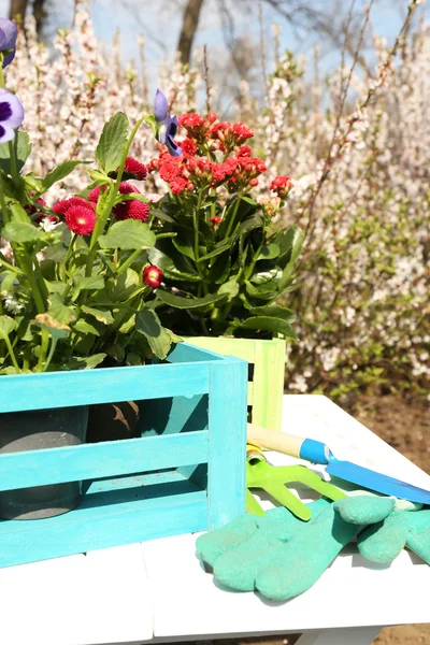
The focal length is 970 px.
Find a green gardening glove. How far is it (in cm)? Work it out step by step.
Pixel: (287, 545)
Edges: (214, 569), (392, 509)
Apparent size = √((392 - 214)² + (569 - 509)²) = 188 px
Real size ≈ 14.9 cm
Distance from the camera = focal length × real size / apparent size = 970 × 14.9 / 188 = 76.9 cm
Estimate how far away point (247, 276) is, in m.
1.054
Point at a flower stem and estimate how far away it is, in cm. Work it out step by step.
Pixel: (111, 204)
Edges: (85, 273), (143, 116)
Apparent size = √((143 - 85)² + (273 - 116)²) = 167 px
Real size ≈ 13.6 cm
Distance from the camera = focal length × real size / apparent size = 970 × 13.6 / 167 = 79.0 cm
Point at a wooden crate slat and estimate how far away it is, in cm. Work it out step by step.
Pixel: (227, 442)
Edges: (223, 524), (231, 358)
Apparent size = √((231 - 223)² + (524 - 358)²) = 166 px
Real size ≈ 13.8 cm
Distance from the camera = focal length × real size / apparent size = 970 × 13.8 / 166 = 80.6 cm
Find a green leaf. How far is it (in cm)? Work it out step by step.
Pixel: (189, 300)
Edges: (158, 297), (225, 299)
Apparent size = √((225 - 158)² + (299 - 297)²) = 67 px
Real size ≈ 6.9 cm
Distance from the camera = focal length × real size / apparent size = 970 × 6.9 / 67 = 99.9 cm
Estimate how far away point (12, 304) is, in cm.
82.7
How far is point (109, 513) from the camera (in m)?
0.791
